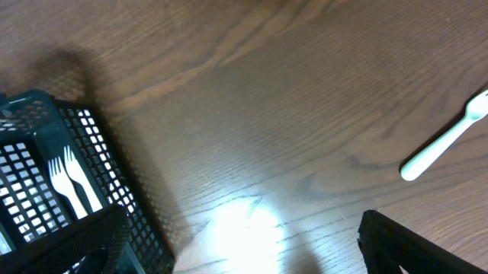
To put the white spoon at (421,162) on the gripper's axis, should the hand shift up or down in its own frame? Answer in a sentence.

In the gripper's own frame, pointing straight at the white spoon at (421,162) requires the gripper to move down.

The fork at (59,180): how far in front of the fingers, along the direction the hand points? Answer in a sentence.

Moving straight along its axis, the tool tip reaches the level of the fork at (59,180) after 8.2 inches.

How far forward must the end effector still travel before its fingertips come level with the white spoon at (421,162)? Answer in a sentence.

The along-axis distance from the fingertips to the white spoon at (421,162) works out to 8.0 inches.

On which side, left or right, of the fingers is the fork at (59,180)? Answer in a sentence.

In this image, the fork at (59,180) sits on the gripper's left.

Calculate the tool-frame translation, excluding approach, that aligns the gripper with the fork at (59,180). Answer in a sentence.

Aligning the claw with the fork at (59,180) in gripper coordinates takes 10.0 inches left and 4.9 inches down.

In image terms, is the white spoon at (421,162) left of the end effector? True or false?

false

